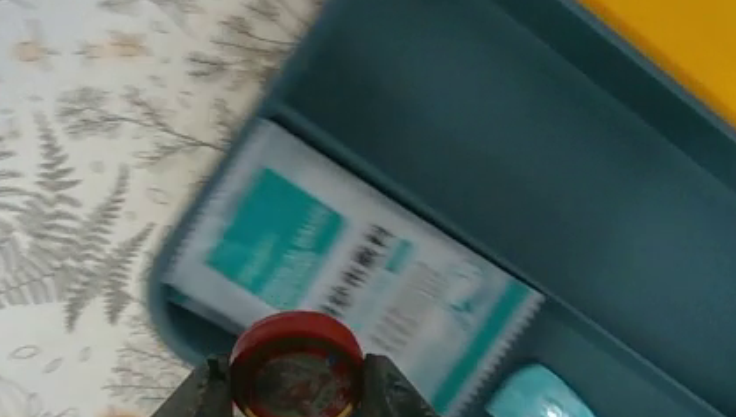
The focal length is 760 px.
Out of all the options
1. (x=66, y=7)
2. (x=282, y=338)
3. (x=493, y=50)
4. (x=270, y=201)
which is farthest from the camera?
(x=66, y=7)

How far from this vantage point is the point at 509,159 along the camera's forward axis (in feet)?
0.856

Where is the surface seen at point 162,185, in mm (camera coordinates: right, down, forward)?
(-92, -10, 337)

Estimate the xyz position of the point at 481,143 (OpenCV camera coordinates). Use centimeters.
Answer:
(3.7, -2.1, 25.8)

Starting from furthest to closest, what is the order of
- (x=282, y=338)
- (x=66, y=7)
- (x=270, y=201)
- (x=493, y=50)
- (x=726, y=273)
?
1. (x=66, y=7)
2. (x=726, y=273)
3. (x=493, y=50)
4. (x=270, y=201)
5. (x=282, y=338)

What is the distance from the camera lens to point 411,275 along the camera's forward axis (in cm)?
24.0

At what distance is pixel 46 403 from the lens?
32.5 centimetres

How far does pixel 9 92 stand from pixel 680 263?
0.278 m

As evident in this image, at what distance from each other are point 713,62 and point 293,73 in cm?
17.2

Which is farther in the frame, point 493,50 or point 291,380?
point 493,50

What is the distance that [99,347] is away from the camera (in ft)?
1.085

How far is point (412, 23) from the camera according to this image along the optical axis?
24.7cm

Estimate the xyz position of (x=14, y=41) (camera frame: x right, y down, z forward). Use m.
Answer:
(-0.152, -0.072, 0.322)

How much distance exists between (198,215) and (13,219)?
0.145 m

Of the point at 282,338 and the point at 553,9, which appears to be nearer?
the point at 282,338

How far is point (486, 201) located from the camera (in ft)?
0.845

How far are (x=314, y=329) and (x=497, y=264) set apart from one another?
0.389 feet

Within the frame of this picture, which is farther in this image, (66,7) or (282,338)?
(66,7)

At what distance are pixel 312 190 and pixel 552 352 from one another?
3.90 inches

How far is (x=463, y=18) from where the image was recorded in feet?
0.830

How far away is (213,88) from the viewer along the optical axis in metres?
0.343

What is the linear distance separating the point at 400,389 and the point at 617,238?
17.4cm

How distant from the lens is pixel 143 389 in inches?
13.22
